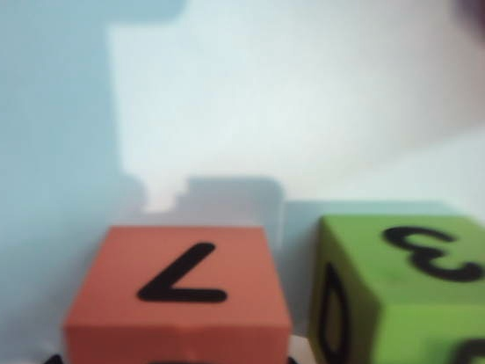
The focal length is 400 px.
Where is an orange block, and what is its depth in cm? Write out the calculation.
Position in the image: (177, 320)
Opposite edges: (64, 323), (290, 323)
Size in the image = 290 - 64 = 226 px
Actual size ≈ 4.8 cm
Distance from the camera = focal length * actual size / size in the image = 400 * 4.8 / 226 = 8.5 cm
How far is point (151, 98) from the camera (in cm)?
11.4
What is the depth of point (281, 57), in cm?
11.0
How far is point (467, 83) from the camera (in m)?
0.11
